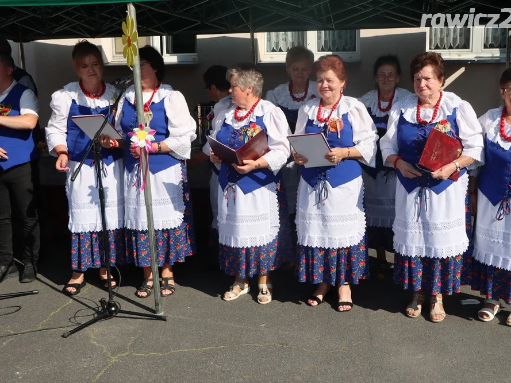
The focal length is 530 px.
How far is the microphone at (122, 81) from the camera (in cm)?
377.0
